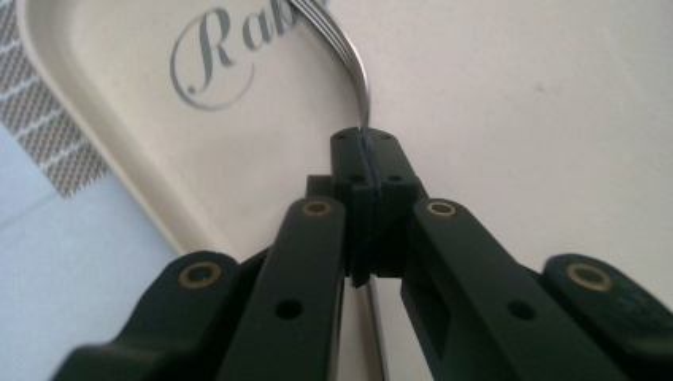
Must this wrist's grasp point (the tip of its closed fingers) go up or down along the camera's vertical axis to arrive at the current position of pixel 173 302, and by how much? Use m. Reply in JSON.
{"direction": "down", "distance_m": 0.023}

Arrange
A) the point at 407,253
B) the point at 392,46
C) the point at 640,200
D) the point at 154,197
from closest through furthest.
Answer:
the point at 407,253, the point at 154,197, the point at 392,46, the point at 640,200

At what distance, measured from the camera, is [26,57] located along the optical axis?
0.11 m

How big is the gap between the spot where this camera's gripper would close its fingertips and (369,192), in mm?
24

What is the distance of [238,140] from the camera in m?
0.12

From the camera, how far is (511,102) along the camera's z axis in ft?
0.47

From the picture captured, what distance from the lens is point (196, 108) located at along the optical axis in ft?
0.40

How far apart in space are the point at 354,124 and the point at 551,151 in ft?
0.29

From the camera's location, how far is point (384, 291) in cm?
13.2

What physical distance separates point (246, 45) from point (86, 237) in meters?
0.09

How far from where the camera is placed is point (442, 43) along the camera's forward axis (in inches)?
5.48

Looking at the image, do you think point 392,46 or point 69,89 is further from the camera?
point 392,46

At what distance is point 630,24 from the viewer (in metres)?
0.16

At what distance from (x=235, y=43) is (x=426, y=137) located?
0.08 m

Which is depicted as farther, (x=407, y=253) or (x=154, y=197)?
(x=154, y=197)

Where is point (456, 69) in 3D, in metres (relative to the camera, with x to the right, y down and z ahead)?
(0.049, -0.050, 0.140)

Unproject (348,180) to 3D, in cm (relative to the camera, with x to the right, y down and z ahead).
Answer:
(0.3, -0.3, 8.6)

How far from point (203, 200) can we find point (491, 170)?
113 millimetres

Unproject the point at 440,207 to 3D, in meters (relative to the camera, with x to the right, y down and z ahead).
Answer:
(0.025, 0.004, 0.084)

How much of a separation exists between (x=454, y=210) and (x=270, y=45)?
90 millimetres

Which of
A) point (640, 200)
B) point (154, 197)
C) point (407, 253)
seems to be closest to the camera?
point (407, 253)

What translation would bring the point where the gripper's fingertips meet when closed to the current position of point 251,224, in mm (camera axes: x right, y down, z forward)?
(-35, 17, 16)

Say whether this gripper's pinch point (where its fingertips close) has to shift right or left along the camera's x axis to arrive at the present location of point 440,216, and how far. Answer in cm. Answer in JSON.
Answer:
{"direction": "right", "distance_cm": 1.9}

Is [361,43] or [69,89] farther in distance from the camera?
[361,43]

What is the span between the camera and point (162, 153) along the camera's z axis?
0.388 feet

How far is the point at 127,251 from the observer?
0.12 metres

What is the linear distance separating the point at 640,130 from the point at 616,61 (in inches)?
1.33
